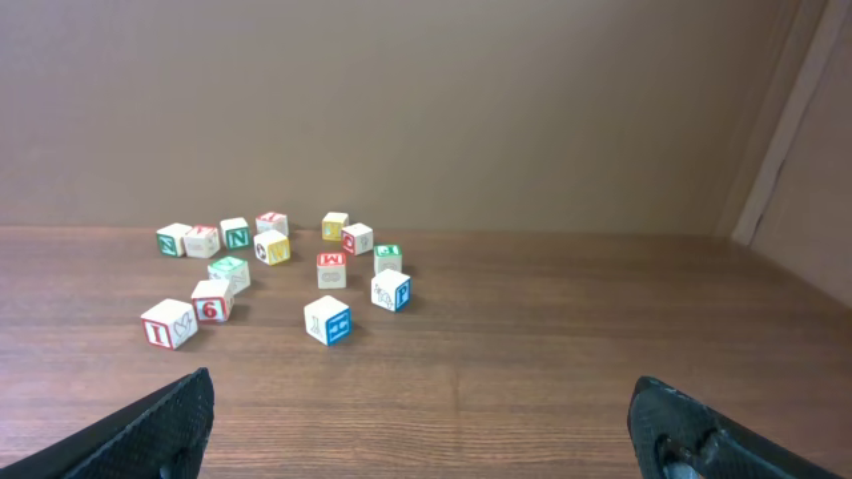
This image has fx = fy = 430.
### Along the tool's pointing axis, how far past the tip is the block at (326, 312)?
25.8 centimeters.

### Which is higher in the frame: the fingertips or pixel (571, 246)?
Pixel (571, 246).

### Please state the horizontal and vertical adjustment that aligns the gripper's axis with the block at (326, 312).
8.8 centimeters to the left, 15.3 centimeters down.

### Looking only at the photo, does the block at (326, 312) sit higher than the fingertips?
Yes.

